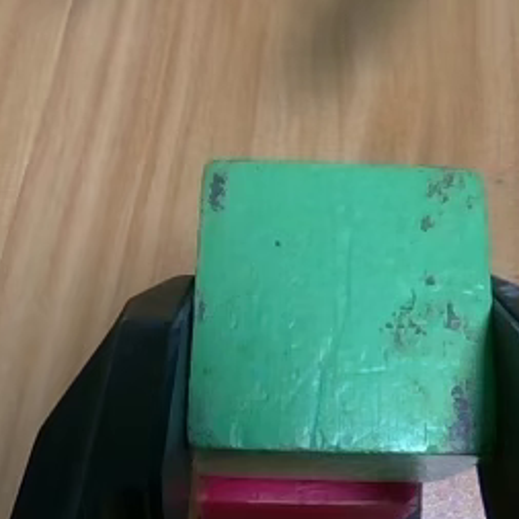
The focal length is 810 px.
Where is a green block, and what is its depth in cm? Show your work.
Location: (337, 310)
Edge pixels: (196, 304), (489, 315)
Size in the image = sqrt((489 - 196)^2 + (315 - 304)^2) = 293 px
True size ≈ 3.9 cm
Depth = focal length * true size / size in the image = 810 * 3.9 / 293 = 10.8 cm
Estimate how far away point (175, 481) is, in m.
0.090
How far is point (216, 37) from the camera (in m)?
0.235
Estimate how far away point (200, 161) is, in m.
0.215
